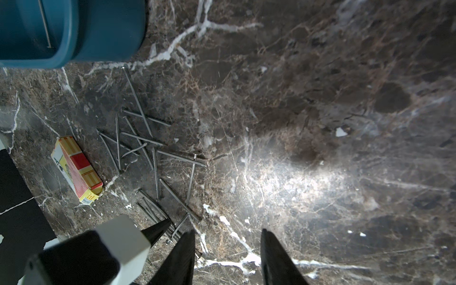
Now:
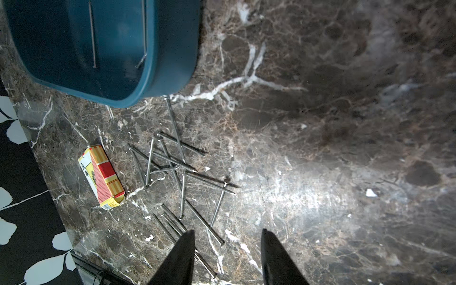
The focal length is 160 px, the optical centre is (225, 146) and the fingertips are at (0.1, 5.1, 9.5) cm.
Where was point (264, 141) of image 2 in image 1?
[227, 96]
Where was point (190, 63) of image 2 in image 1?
[137, 19]
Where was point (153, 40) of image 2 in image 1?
out of view
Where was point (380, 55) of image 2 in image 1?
out of view
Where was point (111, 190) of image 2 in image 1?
[87, 182]
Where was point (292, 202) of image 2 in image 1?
[263, 159]
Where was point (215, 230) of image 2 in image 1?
[192, 206]
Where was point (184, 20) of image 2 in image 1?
out of view
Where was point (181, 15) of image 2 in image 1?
out of view
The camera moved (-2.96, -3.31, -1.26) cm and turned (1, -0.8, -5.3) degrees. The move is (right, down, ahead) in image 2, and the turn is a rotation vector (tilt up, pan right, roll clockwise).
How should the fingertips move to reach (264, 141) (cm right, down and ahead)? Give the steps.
Same point in image 1: (227, 96)
Lens distortion: small
With the camera's turn undone = (227, 96) rotated by (-1, 0.8, 5.3) degrees = (234, 100)
Parallax in y = 100 - 141 = -41 px
Pixels from centre = 100 - 146 = -46 px
Depth = (focal length · move down - pixels from centre · move ahead) / parallax = (160 · (-3.31) - (-46) · (-1.26)) / (-41) = (-529.6 - 57.96) / (-41) = -587.56 / (-41) = 14.3 cm
Right of the camera = (x - centre x) · depth / focal length = (264 - 225) · 14.3 / 160 = 3.5 cm
Down from the camera = (y - centre y) · depth / focal length = (141 - 146) · 14.3 / 160 = -0.4 cm
Offset = (right, down, depth) - fingertips = (3.5, -0.4, 14.3) - (0.1, 5.1, 9.5) = (3.4, -5.5, 4.8) cm
Is that point where the fingertips would close? no
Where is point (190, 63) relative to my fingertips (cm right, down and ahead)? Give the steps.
Same point in image 1: (137, 19)
Lens distortion: small
With the camera's turn undone = (137, 19) rotated by (-1, 0.8, 5.3) degrees = (153, 17)
Parallax in y = 17 - 63 = -46 px
Pixels from centre = 17 - 146 = -129 px
Depth = (focal length · move down - pixels from centre · move ahead) / parallax = (160 · (-3.31) - (-129) · (-1.26)) / (-46) = (-529.6 - 162.54) / (-46) = -692.14 / (-46) = 15.0 cm
Right of the camera ≈ -3.4 cm
Down from the camera ≈ -7.3 cm
Offset = (right, down, depth) - fingertips = (-3.4, -7.3, 15.0) - (0.1, 5.1, 9.5) = (-3.5, -12.4, 5.5) cm
Is that point where the fingertips would close? no
